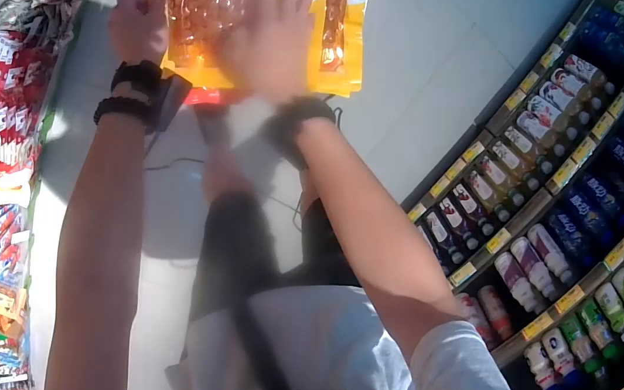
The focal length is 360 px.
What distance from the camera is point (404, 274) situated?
0.907ft

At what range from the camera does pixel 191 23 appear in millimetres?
415

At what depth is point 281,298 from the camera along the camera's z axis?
479 mm

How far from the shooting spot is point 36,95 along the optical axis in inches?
27.18

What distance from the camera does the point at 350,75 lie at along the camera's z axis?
506 millimetres

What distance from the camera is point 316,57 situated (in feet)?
1.564

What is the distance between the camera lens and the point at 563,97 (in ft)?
3.183

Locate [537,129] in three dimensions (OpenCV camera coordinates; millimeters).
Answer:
(772, -251, 1046)

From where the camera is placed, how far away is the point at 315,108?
0.340m

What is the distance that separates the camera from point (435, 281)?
27.8 centimetres
